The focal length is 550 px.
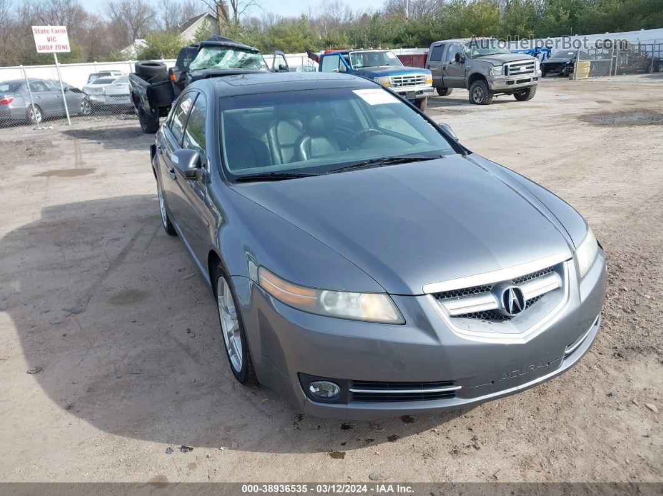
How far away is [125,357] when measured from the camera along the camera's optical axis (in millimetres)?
3646

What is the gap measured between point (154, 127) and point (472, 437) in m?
13.2

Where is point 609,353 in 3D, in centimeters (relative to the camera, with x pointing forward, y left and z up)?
(330, -166, -63)

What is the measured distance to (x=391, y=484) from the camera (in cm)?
246

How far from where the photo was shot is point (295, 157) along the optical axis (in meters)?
3.66

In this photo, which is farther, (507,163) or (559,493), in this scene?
(507,163)

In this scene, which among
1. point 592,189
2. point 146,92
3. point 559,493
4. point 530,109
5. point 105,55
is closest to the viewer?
point 559,493

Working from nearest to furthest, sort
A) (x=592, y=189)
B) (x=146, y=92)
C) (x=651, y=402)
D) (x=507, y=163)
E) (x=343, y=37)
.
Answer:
(x=651, y=402), (x=592, y=189), (x=507, y=163), (x=146, y=92), (x=343, y=37)

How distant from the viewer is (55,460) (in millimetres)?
2723

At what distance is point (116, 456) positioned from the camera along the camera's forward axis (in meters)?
2.72

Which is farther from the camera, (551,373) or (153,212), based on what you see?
(153,212)

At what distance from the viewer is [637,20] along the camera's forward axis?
37.8m

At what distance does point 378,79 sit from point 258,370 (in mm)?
13274

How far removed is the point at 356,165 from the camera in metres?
3.61

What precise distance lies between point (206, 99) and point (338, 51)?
1406 cm

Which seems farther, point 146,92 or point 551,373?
point 146,92

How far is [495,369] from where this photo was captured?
7.89 ft

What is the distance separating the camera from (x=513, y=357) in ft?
7.91

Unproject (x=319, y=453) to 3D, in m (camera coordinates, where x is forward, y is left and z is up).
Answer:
(2.67, 0.06, -0.99)

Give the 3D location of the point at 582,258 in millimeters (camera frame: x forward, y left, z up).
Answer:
(2787, -1263, -53)

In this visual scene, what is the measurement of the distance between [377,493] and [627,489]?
1.05m

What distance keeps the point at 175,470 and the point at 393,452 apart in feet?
3.41

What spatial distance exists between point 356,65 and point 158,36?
3313cm
